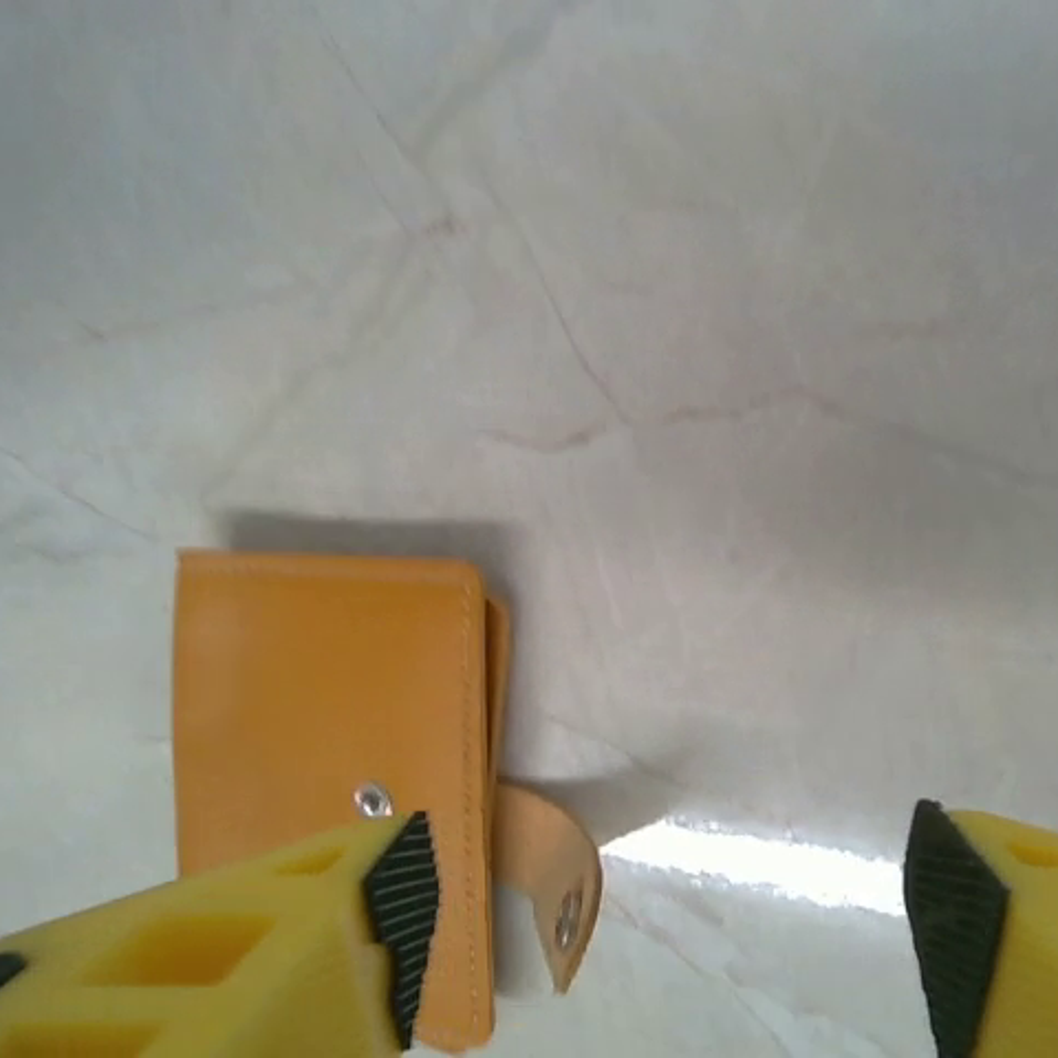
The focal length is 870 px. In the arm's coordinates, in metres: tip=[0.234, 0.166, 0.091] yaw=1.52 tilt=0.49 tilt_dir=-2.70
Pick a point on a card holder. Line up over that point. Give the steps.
Card holder: at (327, 706)
Where the gripper would land: (769, 693)
Gap right in the picture ≈ -0.092 m
Gap up in the picture ≈ -0.005 m
Picture right, in the arm's axes = (cos(yaw), sin(yaw)) = (cos(1.52), sin(1.52)) = (0.051, 0.999)
Picture up, in the arm's axes = (-sin(yaw), cos(yaw)) = (-0.999, 0.051)
Move = gap right × picture right + gap up × picture up = -0.092 × (0.051, 0.999) + (-0.005) × (-0.999, 0.051) = (0.000, -0.092) m
Goal = tip + move = (0.234, 0.166) + (0.000, -0.092) = (0.234, 0.074) m
Length of the move = √(0.000² + (-0.092)²) = 0.092 m
Lined up before moving (within 0.02 m)? 0.092 ≥ 0.02, so no
